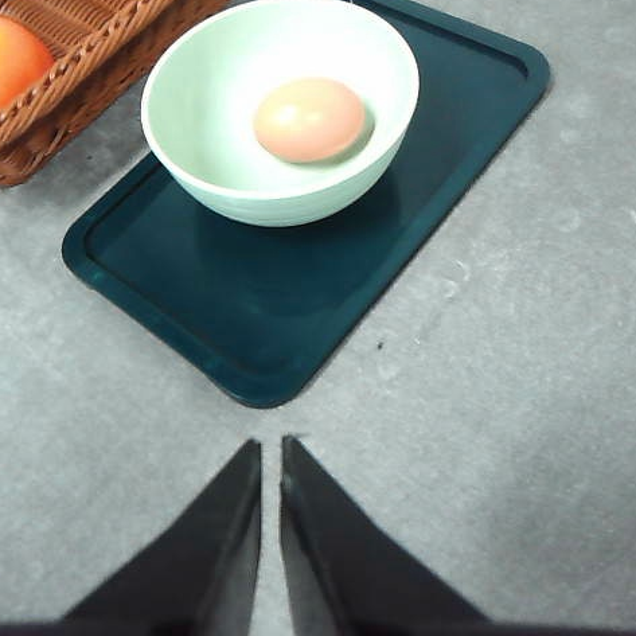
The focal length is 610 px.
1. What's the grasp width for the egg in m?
About 0.060m, judging by the image.
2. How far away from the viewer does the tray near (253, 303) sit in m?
Maybe 0.310m.
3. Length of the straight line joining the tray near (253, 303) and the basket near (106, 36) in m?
0.167m or so.
